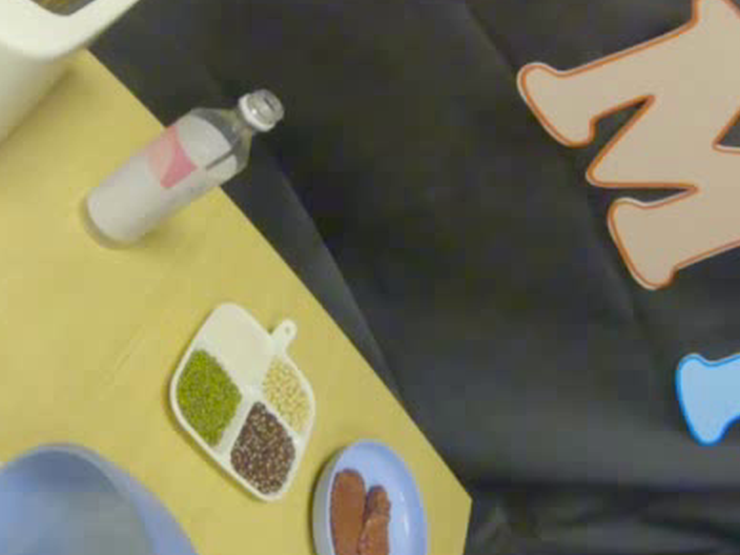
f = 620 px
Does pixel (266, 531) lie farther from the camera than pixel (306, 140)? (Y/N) N
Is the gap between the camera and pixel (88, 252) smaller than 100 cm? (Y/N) Y
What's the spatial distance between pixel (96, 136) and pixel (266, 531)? 47 cm
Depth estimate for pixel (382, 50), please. 75 cm
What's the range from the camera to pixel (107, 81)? 63 cm
